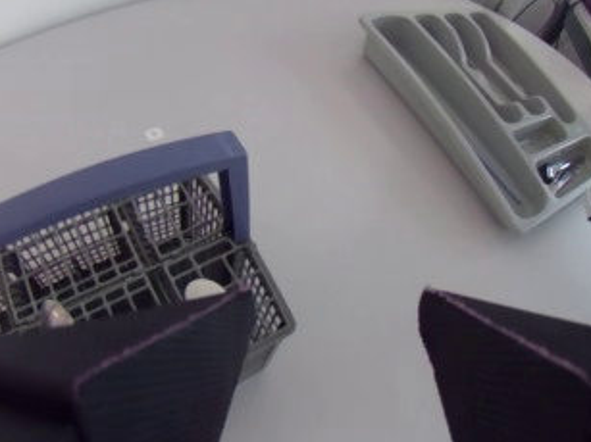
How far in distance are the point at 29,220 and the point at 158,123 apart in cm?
33.2

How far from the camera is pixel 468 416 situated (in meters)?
0.07

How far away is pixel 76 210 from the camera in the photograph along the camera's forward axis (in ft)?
0.52

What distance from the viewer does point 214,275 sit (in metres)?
0.26

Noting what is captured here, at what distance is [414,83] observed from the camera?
0.50 m

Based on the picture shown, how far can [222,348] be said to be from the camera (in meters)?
0.09

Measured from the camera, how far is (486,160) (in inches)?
20.48

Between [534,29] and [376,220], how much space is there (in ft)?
4.24

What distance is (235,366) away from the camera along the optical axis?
0.10 m

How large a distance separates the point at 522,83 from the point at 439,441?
574mm

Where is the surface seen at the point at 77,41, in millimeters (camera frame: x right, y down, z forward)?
(-301, -236, 504)

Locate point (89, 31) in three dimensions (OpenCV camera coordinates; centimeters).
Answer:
(-29.2, -25.4, 51.7)

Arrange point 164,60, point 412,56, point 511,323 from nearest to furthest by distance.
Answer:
point 511,323, point 164,60, point 412,56

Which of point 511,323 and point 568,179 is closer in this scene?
point 511,323

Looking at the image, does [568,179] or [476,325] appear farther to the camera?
[568,179]

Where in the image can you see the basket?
[85, 270]

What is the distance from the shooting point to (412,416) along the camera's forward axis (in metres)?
0.35

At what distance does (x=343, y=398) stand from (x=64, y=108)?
0.42 m
